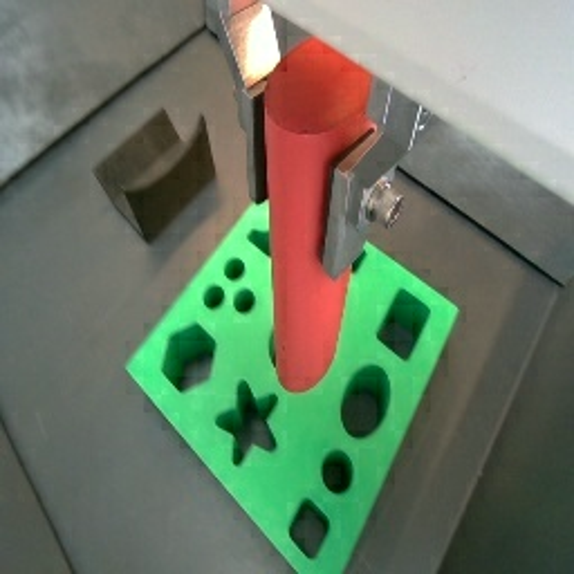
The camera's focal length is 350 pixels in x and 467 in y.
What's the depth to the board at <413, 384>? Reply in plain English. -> Maybe 31.2 centimeters.
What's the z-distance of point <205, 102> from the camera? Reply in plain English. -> The camera is 55.8 centimeters from point <205, 102>.
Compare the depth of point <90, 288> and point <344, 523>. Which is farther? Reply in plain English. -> I think point <90, 288>.
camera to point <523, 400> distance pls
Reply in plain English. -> I'd estimate 33.6 centimeters.
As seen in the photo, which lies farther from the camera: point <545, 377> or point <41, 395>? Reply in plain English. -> I'd go with point <41, 395>.
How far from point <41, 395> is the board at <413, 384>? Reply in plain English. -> It comes to 38.4 centimeters.
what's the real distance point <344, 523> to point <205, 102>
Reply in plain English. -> Just about 49.1 centimeters.
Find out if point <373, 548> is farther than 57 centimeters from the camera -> No
